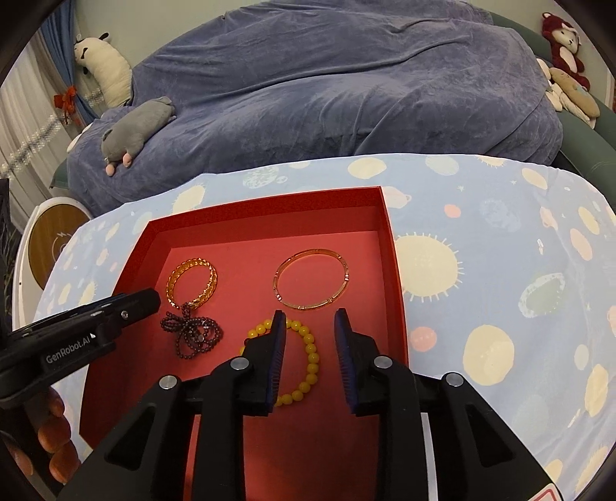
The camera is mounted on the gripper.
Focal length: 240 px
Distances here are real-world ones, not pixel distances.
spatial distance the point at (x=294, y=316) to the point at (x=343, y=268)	55 mm
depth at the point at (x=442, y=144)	592 mm
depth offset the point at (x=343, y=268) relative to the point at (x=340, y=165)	-91 mm
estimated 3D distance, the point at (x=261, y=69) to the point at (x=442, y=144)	805 mm
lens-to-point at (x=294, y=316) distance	176 mm
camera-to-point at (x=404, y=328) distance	107 mm
